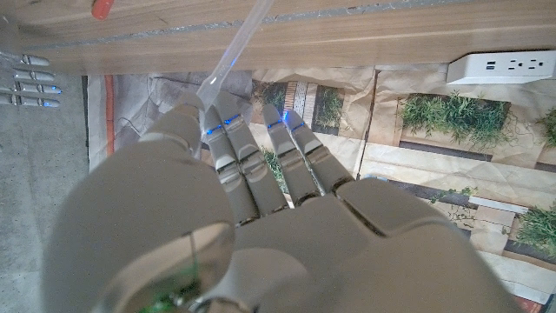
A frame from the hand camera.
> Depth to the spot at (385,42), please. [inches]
Roughly 14.6 in.
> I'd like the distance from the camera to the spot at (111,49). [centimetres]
Roughly 48.4 cm.
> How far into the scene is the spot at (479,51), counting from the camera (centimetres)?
Roughly 39.6 cm.
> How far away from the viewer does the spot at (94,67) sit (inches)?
Roughly 26.4 in.
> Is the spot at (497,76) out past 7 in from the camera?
Yes.
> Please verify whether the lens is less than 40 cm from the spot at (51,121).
No.
